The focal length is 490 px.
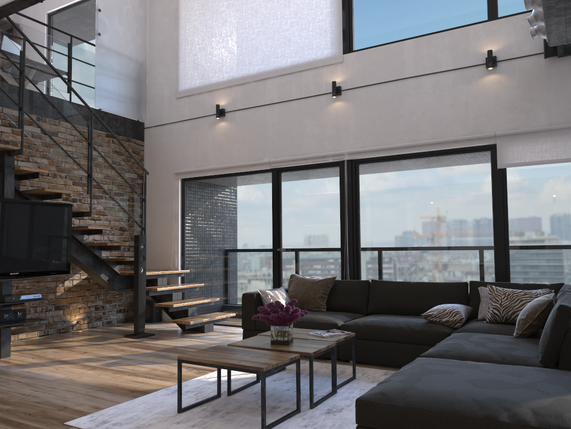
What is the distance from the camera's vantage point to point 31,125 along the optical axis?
490cm

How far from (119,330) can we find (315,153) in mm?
3359

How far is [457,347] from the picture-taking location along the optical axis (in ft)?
10.2

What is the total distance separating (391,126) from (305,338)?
2.87m

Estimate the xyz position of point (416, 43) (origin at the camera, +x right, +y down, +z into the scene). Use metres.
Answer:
(1.43, -1.95, 5.41)

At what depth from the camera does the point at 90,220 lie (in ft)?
21.6

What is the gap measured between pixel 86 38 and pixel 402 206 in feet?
20.5

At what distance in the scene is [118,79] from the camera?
701 centimetres

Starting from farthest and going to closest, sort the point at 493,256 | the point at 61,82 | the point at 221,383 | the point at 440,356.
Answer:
the point at 61,82 → the point at 493,256 → the point at 221,383 → the point at 440,356

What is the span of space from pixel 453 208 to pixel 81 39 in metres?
5.26

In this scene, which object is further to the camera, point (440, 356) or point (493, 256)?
point (493, 256)

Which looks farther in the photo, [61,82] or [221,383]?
[61,82]

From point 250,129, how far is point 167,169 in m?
1.52

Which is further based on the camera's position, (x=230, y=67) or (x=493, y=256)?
(x=230, y=67)

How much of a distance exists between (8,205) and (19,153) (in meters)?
0.52

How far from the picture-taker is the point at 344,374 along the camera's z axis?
3.95 meters

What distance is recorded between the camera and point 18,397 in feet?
11.3

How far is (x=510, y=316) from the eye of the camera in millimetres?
3983

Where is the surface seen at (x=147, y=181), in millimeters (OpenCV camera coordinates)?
(-2066, -602, 7401)

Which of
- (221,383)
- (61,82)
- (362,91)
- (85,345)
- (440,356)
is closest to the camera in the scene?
(440,356)

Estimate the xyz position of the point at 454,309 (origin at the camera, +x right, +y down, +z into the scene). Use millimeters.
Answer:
(1424, 731, 4160)

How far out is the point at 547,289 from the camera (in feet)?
13.7

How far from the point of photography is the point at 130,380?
3.88 m
